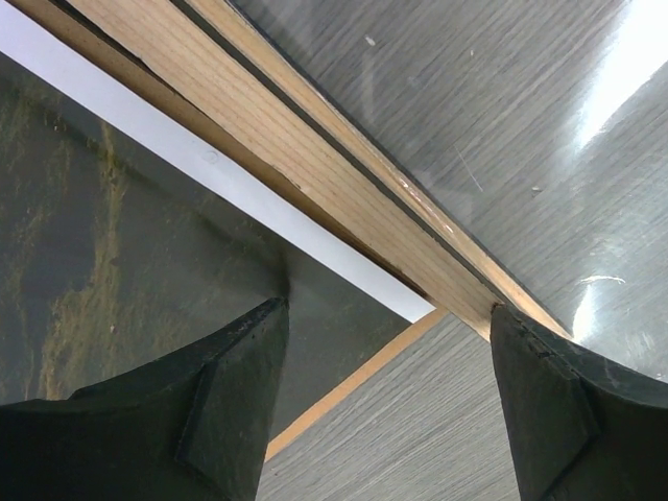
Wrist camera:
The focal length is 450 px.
Identify whether the pane at 612,129 is left or right of the gripper in the image.
Answer: Right.
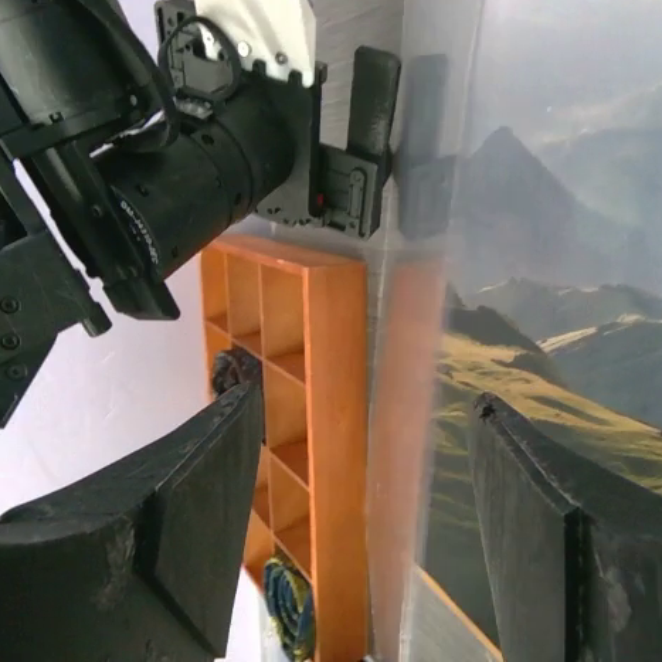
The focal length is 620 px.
Identify whether the brown backing board at 284,292 is left or right of the gripper in the image.
Answer: Left.
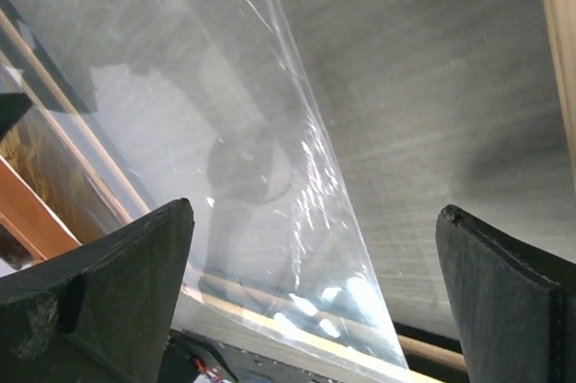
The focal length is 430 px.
Identify whether the glossy sheet at 119,7 is left or right of the gripper in the image.
Answer: Left.
